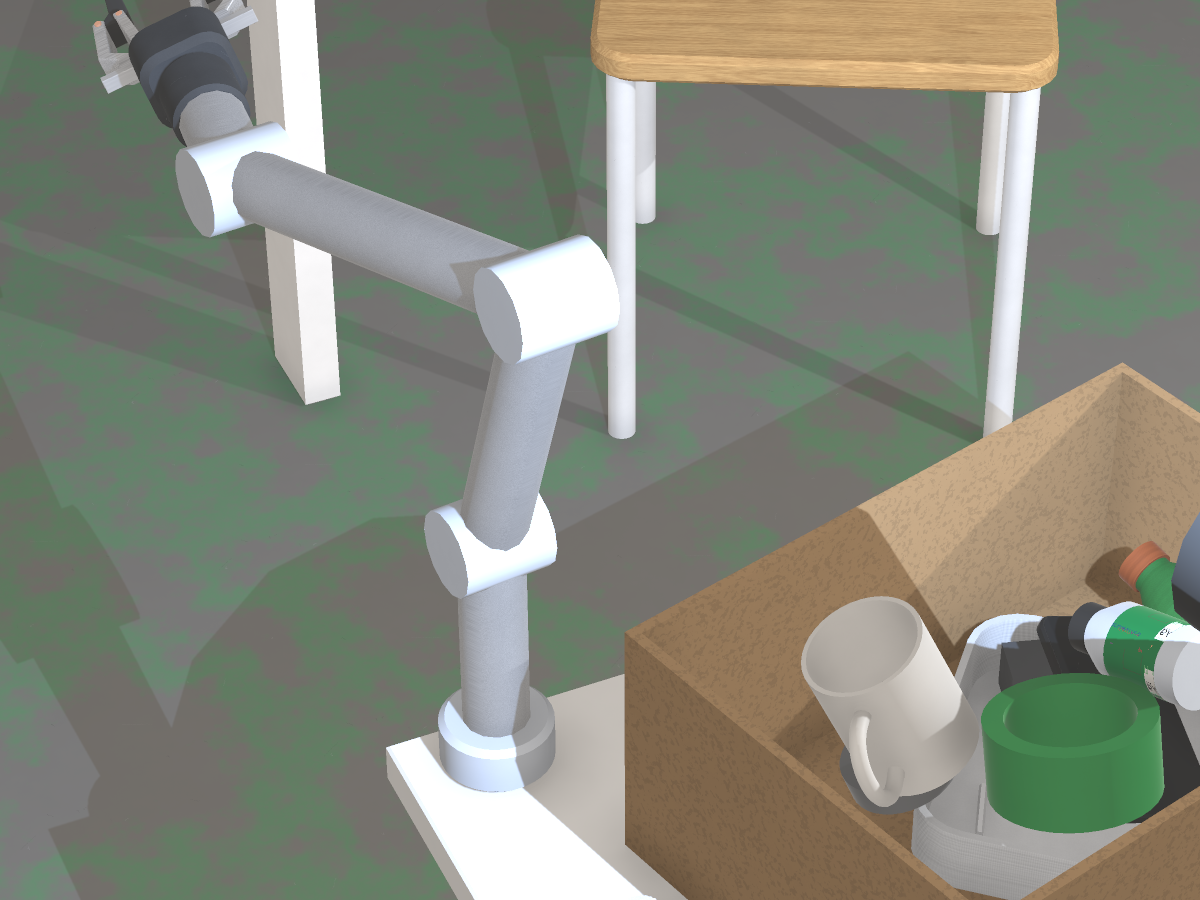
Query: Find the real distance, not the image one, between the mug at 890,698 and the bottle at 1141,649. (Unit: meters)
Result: approx. 0.15 m
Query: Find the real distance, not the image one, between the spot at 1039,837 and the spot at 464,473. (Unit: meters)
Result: approx. 1.50 m
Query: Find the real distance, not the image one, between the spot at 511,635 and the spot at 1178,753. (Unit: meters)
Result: approx. 0.40 m
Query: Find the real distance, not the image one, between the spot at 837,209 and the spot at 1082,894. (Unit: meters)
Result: approx. 2.09 m
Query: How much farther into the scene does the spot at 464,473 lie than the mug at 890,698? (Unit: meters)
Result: approx. 1.54 m
